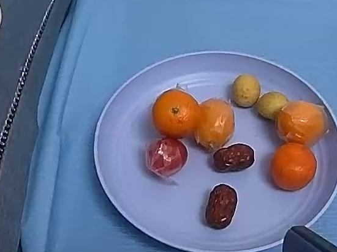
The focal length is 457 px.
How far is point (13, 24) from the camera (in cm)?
38.0
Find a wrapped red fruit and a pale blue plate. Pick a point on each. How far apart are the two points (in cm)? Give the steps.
Wrapped red fruit: at (167, 158), depth: about 34.9 cm
Pale blue plate: at (127, 200), depth: about 34.7 cm
Offset across the image: about 4.5 cm
Depth offset = 34.9 - 34.7 = 0.2 cm
Straight-line distance = sqrt(offset across the image^2 + depth offset^2) = sqrt(4.5^2 + 0.2^2) = 4.5 cm
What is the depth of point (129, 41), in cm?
48.0
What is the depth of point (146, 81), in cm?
41.4
